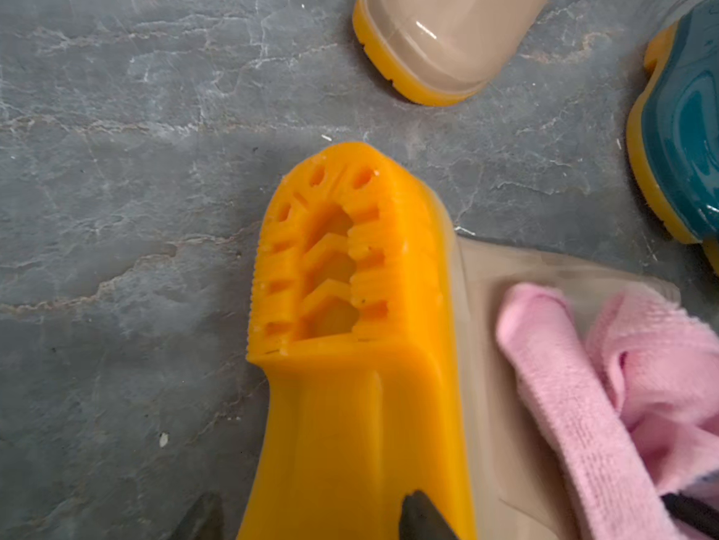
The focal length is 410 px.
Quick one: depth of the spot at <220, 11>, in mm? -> 189
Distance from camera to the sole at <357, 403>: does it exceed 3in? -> yes
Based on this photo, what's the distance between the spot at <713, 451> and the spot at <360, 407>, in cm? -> 17.3
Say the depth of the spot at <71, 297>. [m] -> 0.130
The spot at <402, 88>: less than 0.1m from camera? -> no
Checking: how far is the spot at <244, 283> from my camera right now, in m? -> 0.164
